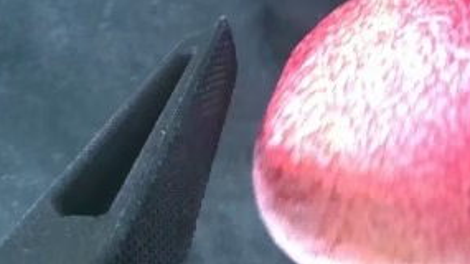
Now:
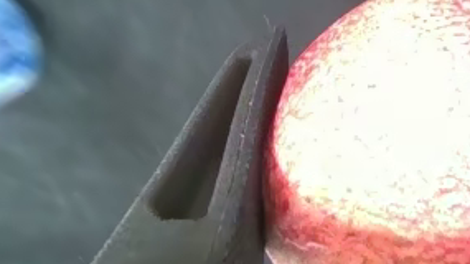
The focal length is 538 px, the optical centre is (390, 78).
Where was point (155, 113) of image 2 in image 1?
[88, 112]
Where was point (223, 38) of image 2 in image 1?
[156, 21]
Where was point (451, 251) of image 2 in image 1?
moved
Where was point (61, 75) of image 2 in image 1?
out of view
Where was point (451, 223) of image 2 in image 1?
moved
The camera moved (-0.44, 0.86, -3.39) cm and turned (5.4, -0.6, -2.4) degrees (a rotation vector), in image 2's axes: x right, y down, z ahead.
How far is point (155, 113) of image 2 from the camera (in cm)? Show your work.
Match in image 1: (88, 112)
Lens distortion: small
With the camera's turn undone = (88, 112) rotated by (-5.4, 0.6, 2.4) degrees = (90, 150)
Shift in x = 90 - 155 = -65 px
Pixels from centre = 90 - 390 = -300 px
Depth = (focal length × move right - pixels from centre × move ahead) / shift = (538 × (-0.44) - (-300) × (-3.39)) / (-65) = (-236.72 - 1017) / (-65) = -1253.72 / (-65) = 19.3 cm
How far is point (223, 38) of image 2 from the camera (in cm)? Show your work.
Match in image 1: (156, 21)
Lens distortion: small
With the camera's turn undone = (156, 21) rotated by (-5.4, 0.6, 2.4) degrees = (166, 63)
Shift in x = 166 - 223 = -57 px
Pixels from centre = 166 - 390 = -224 px
Depth = (focal length × move right - pixels from centre × move ahead) / shift = (538 × (-0.44) - (-224) × (-3.39)) / (-57) = (-236.72 - 759.36) / (-57) = -996.08 / (-57) = 17.5 cm
